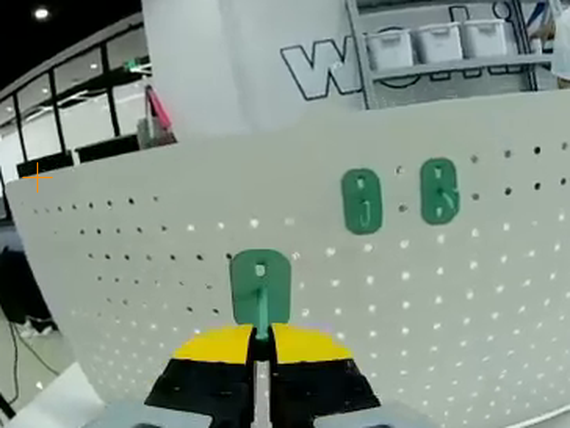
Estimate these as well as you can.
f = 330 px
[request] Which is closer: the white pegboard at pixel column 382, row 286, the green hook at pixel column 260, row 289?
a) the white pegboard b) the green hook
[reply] b
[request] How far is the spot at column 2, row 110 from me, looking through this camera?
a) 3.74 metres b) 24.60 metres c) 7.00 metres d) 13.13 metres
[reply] a
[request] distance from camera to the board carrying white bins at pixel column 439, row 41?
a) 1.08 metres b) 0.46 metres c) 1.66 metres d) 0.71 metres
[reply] c
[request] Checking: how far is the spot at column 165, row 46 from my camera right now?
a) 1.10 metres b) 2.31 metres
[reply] b
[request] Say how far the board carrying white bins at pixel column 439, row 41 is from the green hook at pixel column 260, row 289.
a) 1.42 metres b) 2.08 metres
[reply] b
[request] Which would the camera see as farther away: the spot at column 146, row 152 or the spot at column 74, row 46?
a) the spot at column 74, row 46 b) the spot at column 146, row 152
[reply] a
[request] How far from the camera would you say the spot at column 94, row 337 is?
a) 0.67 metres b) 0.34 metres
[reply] b
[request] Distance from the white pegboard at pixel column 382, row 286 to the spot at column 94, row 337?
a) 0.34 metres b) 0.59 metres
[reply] a
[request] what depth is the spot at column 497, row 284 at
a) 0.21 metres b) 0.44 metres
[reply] a
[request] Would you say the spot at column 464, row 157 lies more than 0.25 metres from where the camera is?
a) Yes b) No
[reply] b
